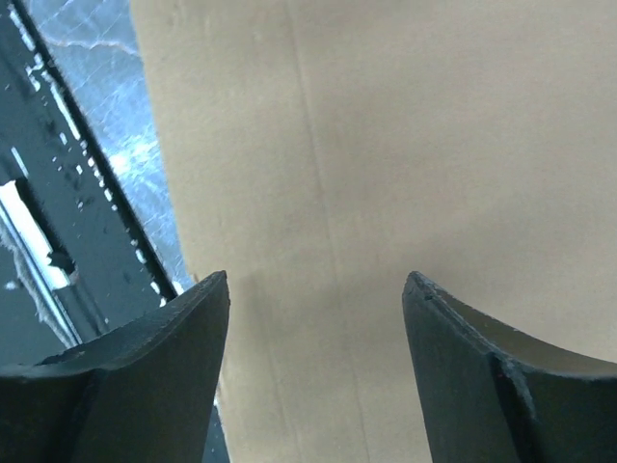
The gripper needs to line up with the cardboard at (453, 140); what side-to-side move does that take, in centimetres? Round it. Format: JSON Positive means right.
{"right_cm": 7}
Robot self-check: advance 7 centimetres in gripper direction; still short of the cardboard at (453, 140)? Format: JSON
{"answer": true}
